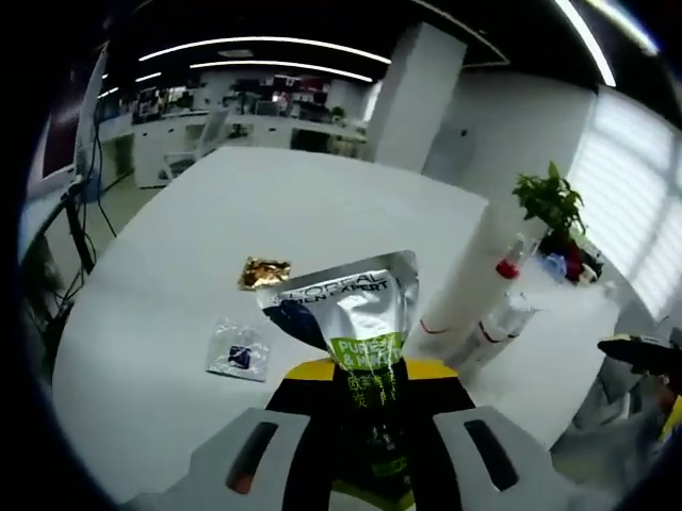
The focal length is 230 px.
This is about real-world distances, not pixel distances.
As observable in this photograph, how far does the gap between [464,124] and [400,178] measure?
2632mm

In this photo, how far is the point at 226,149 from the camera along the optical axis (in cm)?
73.6

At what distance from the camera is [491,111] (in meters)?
2.100

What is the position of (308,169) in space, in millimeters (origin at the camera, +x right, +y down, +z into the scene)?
(-179, -305, 684)

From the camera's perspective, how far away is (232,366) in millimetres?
170

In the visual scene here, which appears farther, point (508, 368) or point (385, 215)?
point (385, 215)

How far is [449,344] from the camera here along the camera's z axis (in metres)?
0.253

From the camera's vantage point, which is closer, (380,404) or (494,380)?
(380,404)

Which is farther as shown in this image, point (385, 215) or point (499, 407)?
point (385, 215)

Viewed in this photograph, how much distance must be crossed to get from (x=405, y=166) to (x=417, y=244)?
259.9cm

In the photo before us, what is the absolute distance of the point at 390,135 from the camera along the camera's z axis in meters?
2.361

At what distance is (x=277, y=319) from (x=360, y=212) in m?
0.420

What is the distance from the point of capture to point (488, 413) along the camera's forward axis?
0.054m

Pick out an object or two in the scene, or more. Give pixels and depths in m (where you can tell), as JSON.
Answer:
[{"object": "gold packet", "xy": [263, 273], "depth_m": 0.279}, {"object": "silver sachet", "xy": [352, 309], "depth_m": 0.115}, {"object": "small clear sachet", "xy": [239, 348]}, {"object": "white table", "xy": [213, 245], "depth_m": 0.290}]

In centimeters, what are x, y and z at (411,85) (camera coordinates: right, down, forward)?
(55.8, -202.1, 194.9)

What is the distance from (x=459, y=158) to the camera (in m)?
2.724

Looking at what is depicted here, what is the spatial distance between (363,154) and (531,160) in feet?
6.860

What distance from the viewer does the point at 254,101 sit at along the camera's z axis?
356.7 cm
